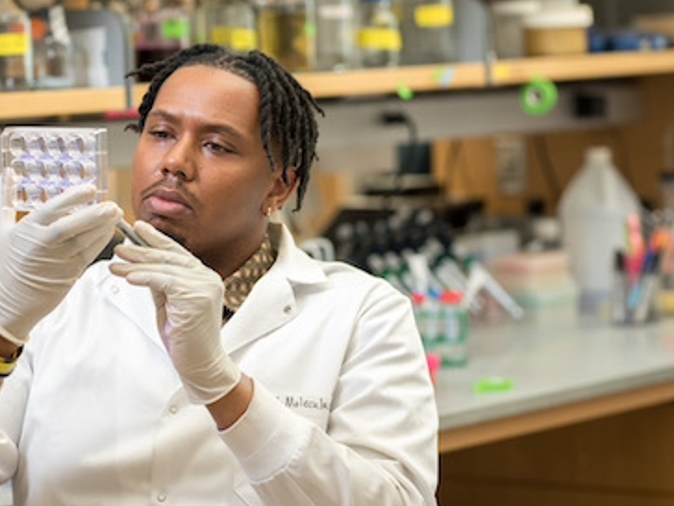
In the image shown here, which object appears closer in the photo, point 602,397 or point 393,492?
point 393,492

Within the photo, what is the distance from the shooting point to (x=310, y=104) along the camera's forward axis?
2.05 meters

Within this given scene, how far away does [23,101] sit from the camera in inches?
100

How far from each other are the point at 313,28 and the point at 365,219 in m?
0.54

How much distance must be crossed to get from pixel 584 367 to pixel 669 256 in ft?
2.39

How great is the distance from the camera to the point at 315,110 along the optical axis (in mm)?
2091

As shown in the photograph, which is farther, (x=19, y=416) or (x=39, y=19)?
(x=39, y=19)

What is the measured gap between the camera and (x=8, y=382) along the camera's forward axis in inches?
78.9

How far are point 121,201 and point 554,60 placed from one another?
113cm

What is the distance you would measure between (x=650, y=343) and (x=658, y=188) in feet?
3.11

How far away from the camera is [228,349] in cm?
195

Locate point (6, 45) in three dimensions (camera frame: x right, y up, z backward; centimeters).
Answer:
(-52, 33, -260)

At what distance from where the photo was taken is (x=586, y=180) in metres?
3.84

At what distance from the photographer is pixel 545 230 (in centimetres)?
381

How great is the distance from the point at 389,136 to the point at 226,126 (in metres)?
1.55

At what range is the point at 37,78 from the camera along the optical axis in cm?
269

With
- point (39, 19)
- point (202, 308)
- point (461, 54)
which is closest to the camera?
point (202, 308)

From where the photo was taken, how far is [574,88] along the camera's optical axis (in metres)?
3.96

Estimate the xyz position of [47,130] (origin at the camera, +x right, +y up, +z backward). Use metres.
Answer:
(-0.31, 0.13, -1.80)

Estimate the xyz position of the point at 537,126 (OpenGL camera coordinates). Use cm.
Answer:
(46, 29, -382)

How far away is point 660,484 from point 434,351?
0.49m

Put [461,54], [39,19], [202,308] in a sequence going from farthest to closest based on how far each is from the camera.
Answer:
[461,54]
[39,19]
[202,308]

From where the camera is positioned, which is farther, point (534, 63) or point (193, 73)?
point (534, 63)
